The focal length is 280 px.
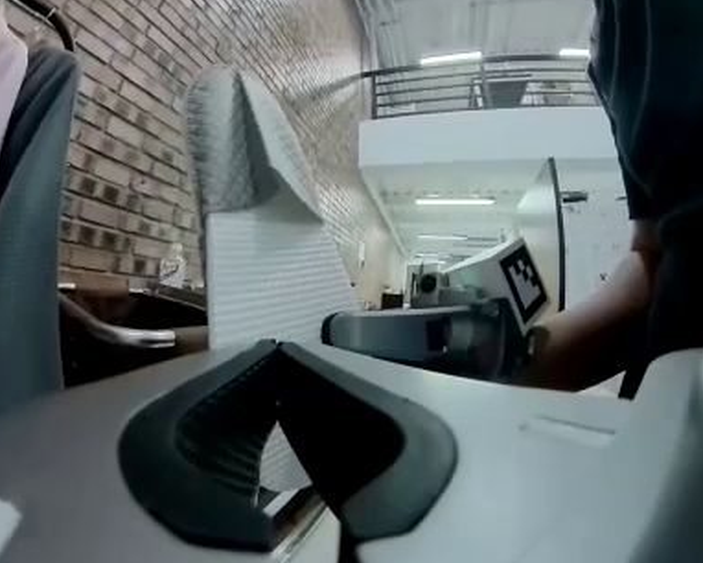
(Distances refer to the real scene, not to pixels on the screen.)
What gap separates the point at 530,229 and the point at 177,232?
208.2 centimetres

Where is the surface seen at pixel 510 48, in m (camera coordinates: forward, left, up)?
(3.562, -2.977, 3.597)

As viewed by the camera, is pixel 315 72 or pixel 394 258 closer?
pixel 315 72

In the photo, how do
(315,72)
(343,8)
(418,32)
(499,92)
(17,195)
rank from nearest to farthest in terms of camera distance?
(17,195)
(315,72)
(343,8)
(499,92)
(418,32)

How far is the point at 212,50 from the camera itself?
0.73m

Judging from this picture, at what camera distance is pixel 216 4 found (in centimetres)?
67.9

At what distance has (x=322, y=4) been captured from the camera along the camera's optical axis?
1.79 meters

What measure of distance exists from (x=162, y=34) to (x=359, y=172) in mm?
2833

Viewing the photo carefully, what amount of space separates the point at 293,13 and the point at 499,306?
6.999ft

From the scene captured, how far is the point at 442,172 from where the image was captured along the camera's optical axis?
125.41 inches

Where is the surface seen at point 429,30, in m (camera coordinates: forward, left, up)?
(3.498, -1.582, 3.951)

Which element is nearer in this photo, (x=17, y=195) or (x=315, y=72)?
(x=17, y=195)

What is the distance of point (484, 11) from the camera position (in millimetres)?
3197

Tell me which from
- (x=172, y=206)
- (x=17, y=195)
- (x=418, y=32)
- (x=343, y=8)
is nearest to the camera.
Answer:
(x=17, y=195)

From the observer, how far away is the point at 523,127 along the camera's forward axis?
2.62 metres

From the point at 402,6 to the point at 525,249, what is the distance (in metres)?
5.32

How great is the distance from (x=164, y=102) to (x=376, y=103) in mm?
3242

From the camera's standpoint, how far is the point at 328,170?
2.13m

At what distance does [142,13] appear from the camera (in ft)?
1.37

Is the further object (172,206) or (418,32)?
(418,32)

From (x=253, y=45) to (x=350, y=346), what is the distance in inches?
57.91

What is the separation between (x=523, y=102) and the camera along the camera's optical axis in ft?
9.31

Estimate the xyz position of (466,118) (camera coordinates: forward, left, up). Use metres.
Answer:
(2.780, -1.379, 1.714)
